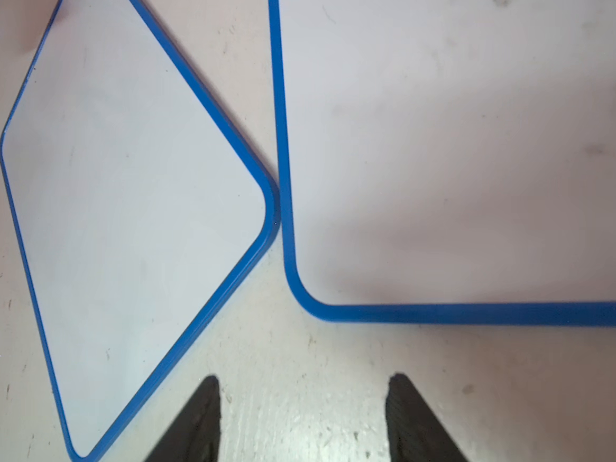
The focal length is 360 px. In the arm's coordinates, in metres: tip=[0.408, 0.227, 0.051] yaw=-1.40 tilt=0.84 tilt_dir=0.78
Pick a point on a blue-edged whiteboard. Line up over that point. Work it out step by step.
Blue-edged whiteboard: pixel (143, 190)
Going straight down, the gripper lands at: (372, 361)
Gap right in the picture ≈ -0.146 m
Gap up in the picture ≈ 0.073 m
Picture right, in the arm's axes = (cos(yaw), sin(yaw)) = (cos(-1.40), sin(-1.40)) = (0.170, -0.985)
Picture up, in the arm's axes = (-sin(yaw), cos(yaw)) = (0.985, 0.170)
Move = gap right · picture right + gap up · picture up = -0.146 · (0.170, -0.985) + 0.073 · (0.985, 0.170) = (0.047, 0.156) m
Target = tip + move = (0.408, 0.227) + (0.047, 0.156) = (0.455, 0.383) m
Length of the move = √(0.047² + 0.156²) = 0.163 m
Lined up before the move (within 0.02 m)? 0.163 ≥ 0.02, so no
